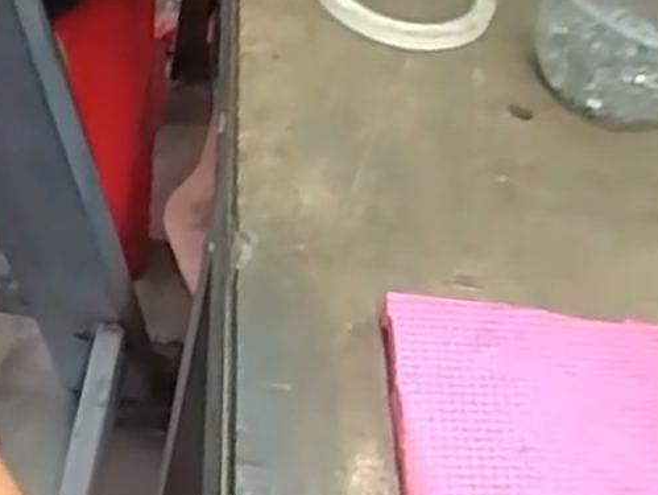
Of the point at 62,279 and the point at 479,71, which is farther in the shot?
the point at 62,279

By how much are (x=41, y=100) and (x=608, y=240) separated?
0.487 meters

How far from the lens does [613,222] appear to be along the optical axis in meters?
0.481

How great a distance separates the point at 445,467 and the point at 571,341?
8.5 cm

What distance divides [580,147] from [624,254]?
71mm

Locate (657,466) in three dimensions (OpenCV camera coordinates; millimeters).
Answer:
(117, 79, 389)

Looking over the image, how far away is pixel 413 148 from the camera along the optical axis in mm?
490

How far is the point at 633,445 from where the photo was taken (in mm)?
392

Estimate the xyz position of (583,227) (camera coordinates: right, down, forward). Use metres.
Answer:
(0.111, -0.008, 0.479)

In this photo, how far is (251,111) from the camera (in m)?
0.477

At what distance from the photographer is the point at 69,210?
2.892ft

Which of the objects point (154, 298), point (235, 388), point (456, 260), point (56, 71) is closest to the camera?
point (235, 388)

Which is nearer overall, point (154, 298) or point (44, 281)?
point (44, 281)

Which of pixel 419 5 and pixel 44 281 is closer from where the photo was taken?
pixel 419 5

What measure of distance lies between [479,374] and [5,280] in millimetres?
732

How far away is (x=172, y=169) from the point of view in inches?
56.76

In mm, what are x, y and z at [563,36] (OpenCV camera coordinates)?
(116, -105, 547)

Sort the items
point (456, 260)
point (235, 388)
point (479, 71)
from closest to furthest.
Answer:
point (235, 388)
point (456, 260)
point (479, 71)

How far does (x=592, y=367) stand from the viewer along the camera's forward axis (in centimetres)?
41.2

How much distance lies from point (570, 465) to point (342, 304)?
104 mm

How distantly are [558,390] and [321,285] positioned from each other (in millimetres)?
99

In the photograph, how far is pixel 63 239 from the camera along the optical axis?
0.924 m

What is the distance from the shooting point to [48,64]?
785 mm
